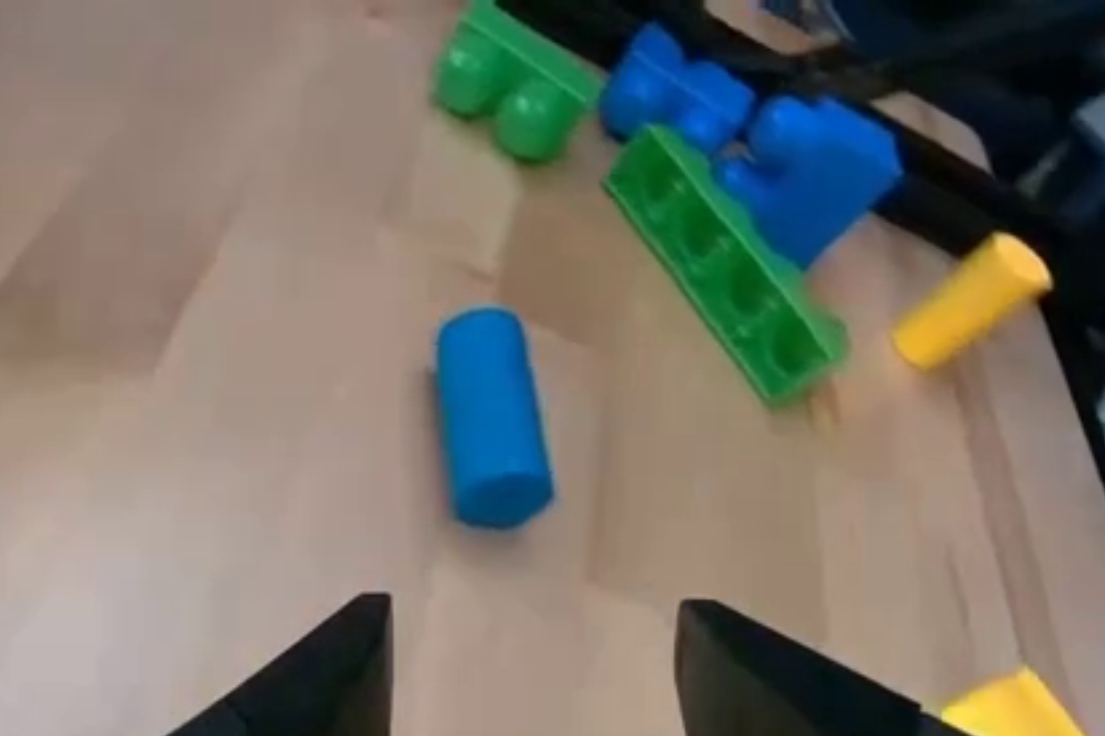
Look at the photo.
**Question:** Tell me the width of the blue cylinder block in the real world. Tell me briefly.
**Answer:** The blue cylinder block has a width of 0.029 meters.

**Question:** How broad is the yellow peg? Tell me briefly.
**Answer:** The real width of the yellow peg is roughly 0.031 meters.

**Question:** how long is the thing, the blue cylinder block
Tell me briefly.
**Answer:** In real life, the blue cylinder block is about 0.069 meters long.

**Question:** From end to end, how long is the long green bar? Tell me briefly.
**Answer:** The span of the long green bar along its longest direction is 0.128 meters.

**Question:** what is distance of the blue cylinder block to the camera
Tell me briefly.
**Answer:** The estimated depth of the blue cylinder block from the camera is 0.247 meters.

